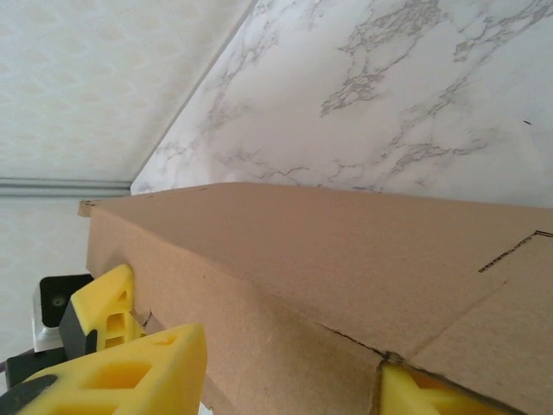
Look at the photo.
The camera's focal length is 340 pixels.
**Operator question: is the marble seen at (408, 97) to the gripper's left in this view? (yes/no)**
no

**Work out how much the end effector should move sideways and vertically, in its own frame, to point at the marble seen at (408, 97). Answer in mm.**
right: 91 millimetres, up: 44 millimetres

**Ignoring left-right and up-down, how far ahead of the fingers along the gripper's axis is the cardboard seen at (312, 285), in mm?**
13 millimetres

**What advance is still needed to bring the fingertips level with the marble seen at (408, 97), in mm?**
184 millimetres

